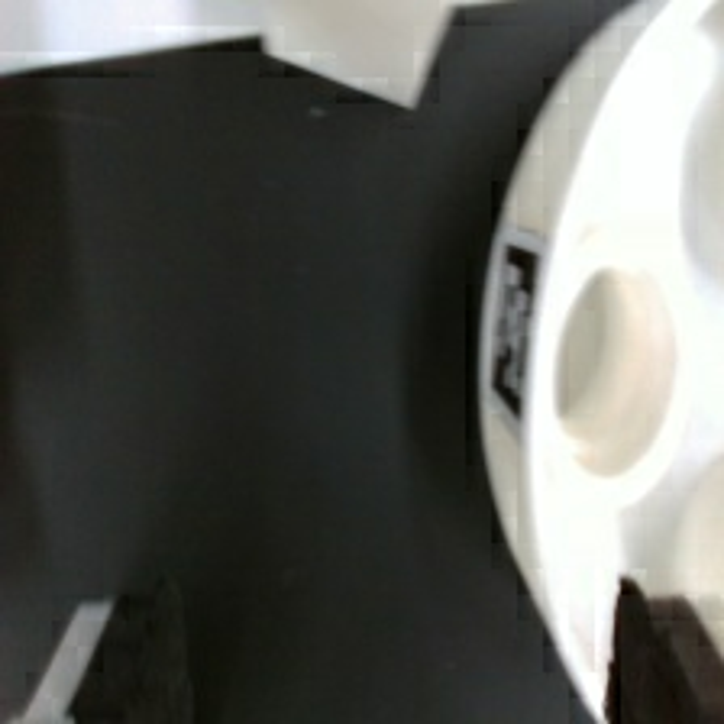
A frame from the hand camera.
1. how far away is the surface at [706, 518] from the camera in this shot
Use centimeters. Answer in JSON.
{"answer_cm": 13.1}
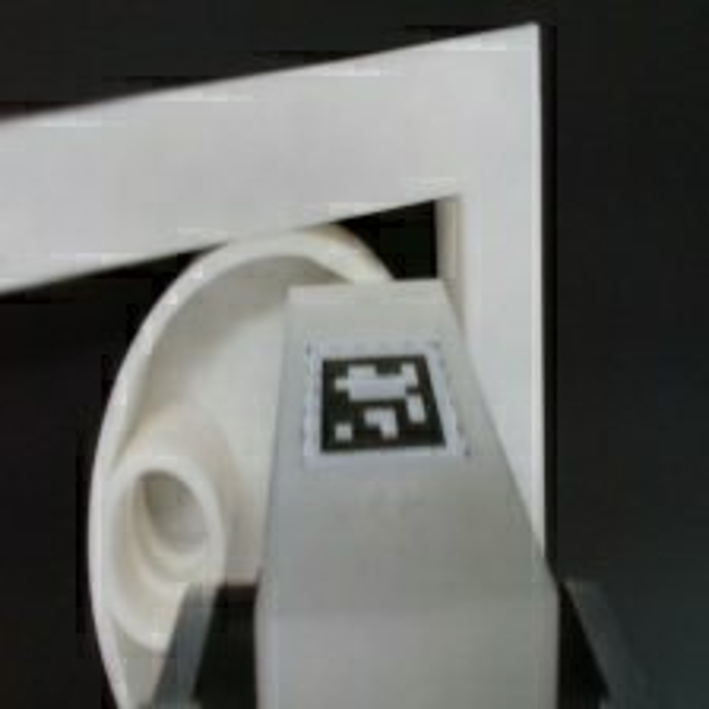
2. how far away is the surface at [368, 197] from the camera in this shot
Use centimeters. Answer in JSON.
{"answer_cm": 12.2}
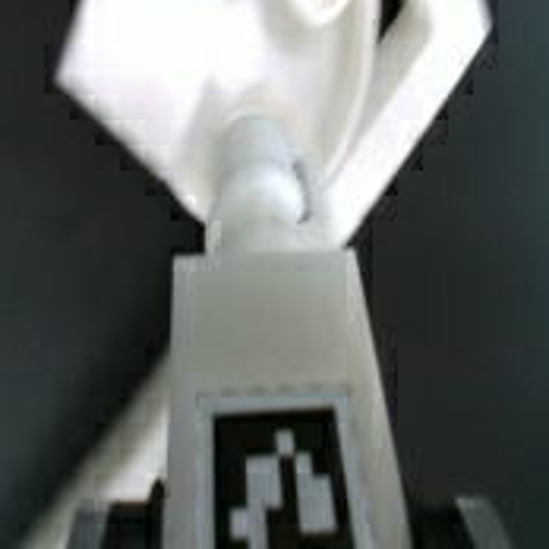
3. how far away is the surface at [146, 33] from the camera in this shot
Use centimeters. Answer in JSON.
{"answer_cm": 14.0}
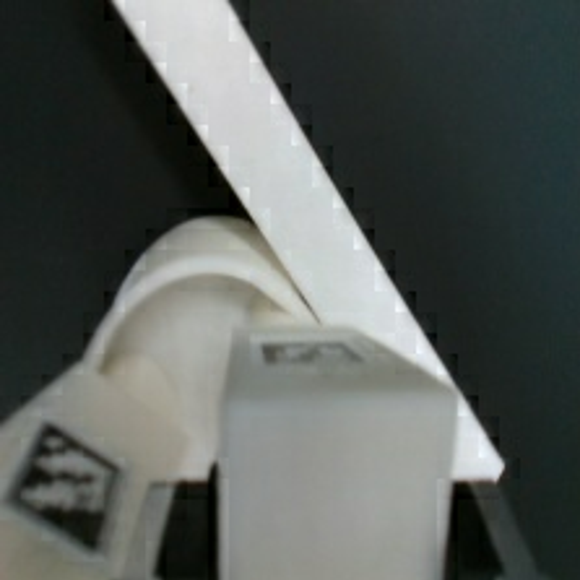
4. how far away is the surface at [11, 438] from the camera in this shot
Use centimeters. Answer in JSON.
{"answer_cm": 10.2}
